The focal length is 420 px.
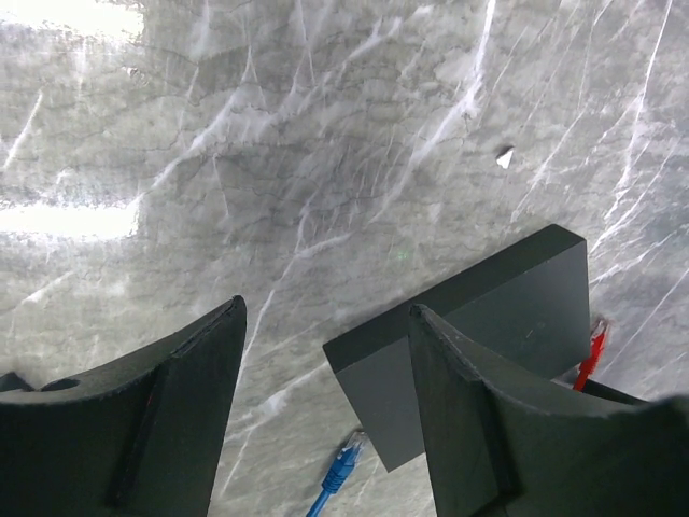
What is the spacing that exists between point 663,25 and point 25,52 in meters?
0.29

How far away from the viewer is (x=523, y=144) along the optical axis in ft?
0.73

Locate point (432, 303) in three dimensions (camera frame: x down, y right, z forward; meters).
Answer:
(0.023, 0.050, 0.235)

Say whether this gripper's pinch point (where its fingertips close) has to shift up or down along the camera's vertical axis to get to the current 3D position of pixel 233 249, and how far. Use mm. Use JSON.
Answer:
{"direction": "up", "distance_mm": 23}

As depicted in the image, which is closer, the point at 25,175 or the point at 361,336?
the point at 25,175

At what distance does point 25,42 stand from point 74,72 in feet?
0.05

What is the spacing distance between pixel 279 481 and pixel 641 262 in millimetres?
294

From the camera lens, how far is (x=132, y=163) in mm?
169

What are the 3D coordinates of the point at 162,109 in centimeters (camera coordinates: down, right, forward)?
(-6.0, -7.1, 16.4)

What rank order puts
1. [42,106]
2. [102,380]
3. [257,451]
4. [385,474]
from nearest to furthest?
[102,380] < [42,106] < [257,451] < [385,474]

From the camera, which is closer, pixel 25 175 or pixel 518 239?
pixel 25 175

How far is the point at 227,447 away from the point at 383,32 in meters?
0.24

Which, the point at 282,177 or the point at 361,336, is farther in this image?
the point at 361,336

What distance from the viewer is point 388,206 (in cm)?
21.4

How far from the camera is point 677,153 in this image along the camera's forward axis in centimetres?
26.3

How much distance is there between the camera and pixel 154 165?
0.564ft

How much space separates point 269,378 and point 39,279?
0.12 meters

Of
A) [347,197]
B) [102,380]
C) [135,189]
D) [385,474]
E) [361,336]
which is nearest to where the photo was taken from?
[102,380]

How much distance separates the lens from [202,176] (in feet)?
0.59

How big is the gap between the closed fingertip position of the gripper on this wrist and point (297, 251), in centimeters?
6.6

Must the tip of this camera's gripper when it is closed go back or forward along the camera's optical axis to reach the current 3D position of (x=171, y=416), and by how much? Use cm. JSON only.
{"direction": "back", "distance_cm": 6.2}

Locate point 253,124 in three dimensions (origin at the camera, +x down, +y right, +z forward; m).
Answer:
(-0.058, -0.038, 0.177)

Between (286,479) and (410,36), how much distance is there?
0.27 m

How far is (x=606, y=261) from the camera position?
0.28 m

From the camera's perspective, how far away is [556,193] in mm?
246

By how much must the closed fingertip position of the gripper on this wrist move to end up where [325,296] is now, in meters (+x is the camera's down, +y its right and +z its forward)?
(0.001, -0.003, 0.077)

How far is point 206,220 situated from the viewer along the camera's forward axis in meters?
0.19
